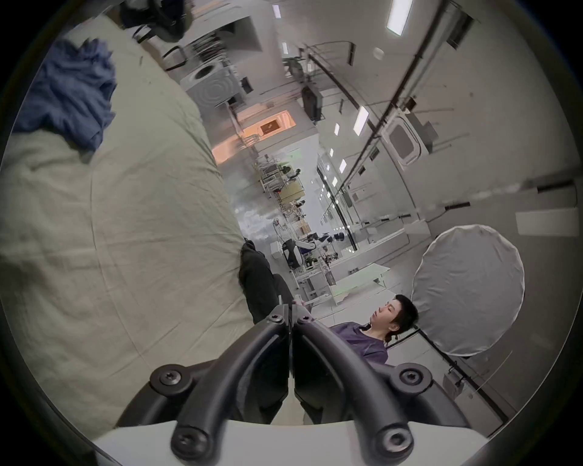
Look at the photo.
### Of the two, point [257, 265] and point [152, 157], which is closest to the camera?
Point [152, 157]

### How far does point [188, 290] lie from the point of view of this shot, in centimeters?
About 39.2 cm

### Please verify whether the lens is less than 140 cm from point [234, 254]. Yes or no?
Yes

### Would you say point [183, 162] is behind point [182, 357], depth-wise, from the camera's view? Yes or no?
Yes

